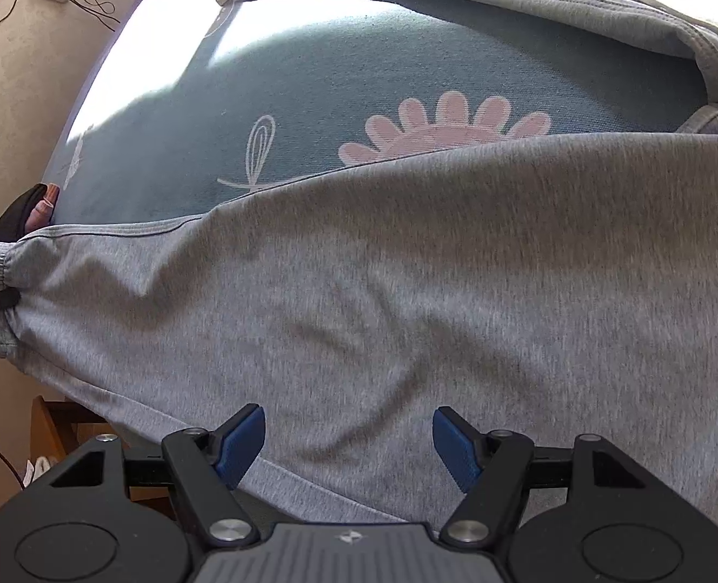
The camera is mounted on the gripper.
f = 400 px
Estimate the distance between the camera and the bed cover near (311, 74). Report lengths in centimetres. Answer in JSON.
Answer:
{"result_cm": 27.7}
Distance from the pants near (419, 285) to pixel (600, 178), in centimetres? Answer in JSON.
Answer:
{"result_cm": 10.3}
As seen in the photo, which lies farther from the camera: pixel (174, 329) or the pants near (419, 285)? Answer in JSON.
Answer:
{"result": "pixel (174, 329)"}
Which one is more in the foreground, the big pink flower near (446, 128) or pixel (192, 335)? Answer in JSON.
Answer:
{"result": "big pink flower near (446, 128)"}
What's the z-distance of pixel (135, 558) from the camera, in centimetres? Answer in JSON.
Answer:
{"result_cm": 4.3}
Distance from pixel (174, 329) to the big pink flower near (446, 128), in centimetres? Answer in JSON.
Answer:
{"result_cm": 25.2}
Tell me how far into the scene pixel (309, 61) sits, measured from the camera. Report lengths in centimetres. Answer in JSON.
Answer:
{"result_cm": 28.1}
